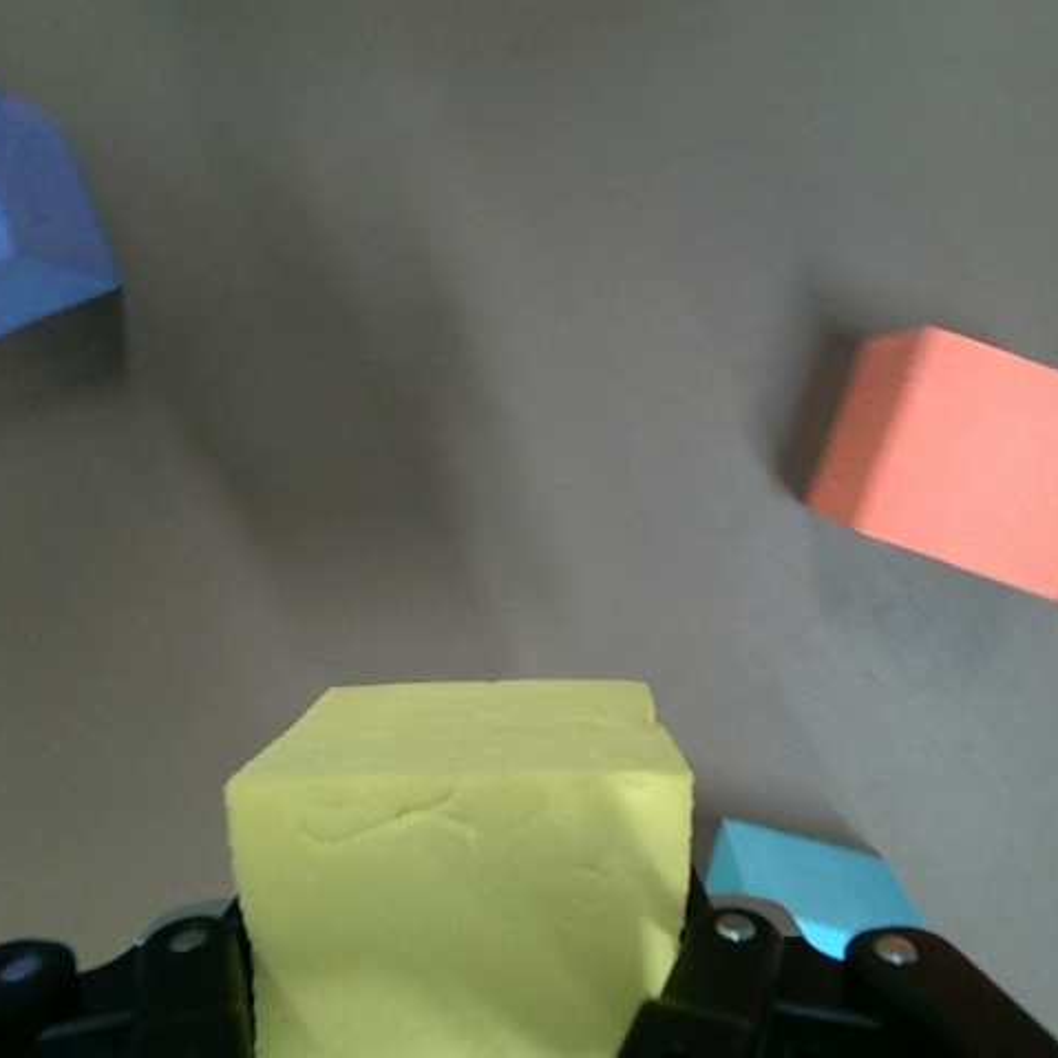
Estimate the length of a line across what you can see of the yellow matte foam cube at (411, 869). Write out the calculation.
True size ≈ 5.9 cm
Edges: (235, 869), (688, 869)
Size in the image = 688 - 235 = 453 px
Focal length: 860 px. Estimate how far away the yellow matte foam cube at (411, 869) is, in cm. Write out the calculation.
Distance = focal length × true size / size in the image = 860 × 5.9 / 453 = 11.2 cm
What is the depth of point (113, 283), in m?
0.30
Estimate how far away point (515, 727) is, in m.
0.13
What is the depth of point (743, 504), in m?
0.30
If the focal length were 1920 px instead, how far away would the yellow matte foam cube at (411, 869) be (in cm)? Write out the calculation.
Distance = focal length × true size / size in the image = 1920 × 5.9 / 453 = 25.0 cm
